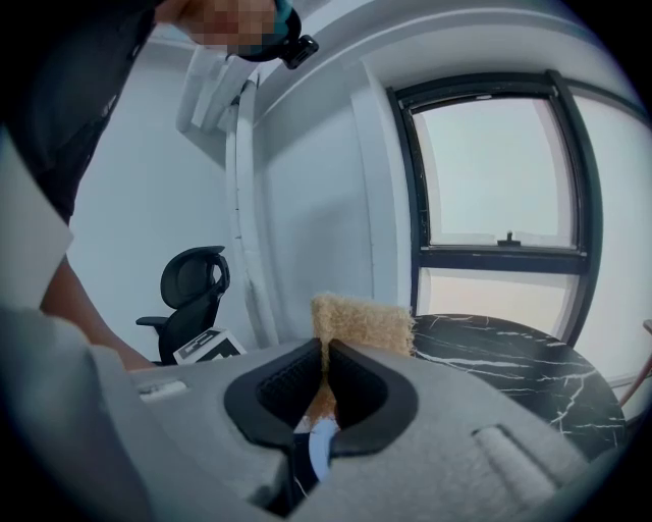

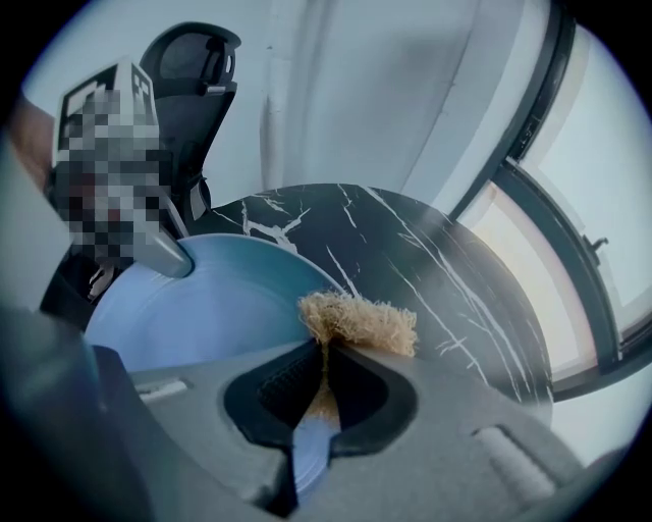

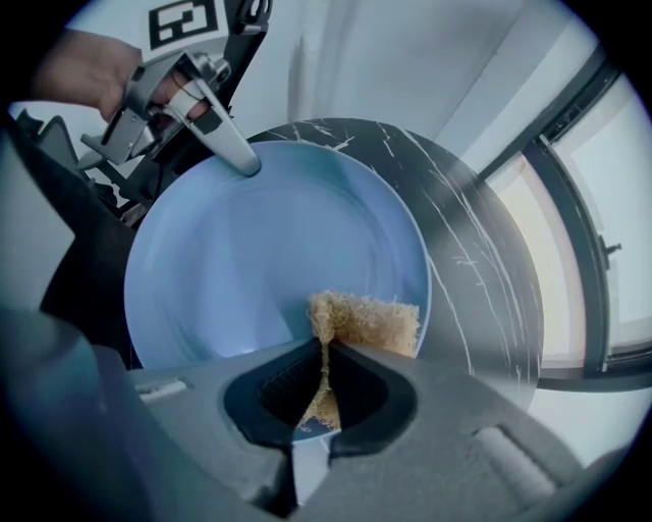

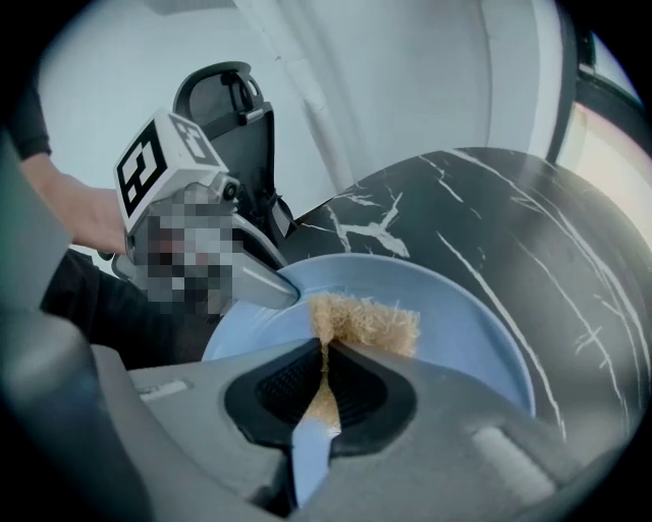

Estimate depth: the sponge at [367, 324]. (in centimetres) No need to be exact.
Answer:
11
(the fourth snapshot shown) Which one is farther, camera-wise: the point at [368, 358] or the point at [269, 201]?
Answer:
point at [269, 201]
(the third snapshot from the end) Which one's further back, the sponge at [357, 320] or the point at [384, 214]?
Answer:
point at [384, 214]
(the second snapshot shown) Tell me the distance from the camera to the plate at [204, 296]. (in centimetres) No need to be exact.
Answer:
11
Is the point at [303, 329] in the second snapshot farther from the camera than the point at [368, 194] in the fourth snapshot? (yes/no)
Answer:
No
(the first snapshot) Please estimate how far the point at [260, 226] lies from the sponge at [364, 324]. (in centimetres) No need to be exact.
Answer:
106
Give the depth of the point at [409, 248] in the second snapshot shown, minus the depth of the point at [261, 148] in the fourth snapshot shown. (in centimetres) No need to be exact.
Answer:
-30
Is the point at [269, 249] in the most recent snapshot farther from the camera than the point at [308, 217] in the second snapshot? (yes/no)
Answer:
No
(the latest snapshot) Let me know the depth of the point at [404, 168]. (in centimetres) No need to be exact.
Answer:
20
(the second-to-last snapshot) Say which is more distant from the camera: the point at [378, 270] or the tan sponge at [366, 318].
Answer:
point at [378, 270]
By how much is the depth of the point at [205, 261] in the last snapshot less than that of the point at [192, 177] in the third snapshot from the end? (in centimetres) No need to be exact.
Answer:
33
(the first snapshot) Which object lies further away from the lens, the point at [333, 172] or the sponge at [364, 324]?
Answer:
point at [333, 172]
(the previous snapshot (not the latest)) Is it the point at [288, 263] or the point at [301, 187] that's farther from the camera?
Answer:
point at [301, 187]
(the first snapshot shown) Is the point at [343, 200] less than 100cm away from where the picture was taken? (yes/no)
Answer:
Yes
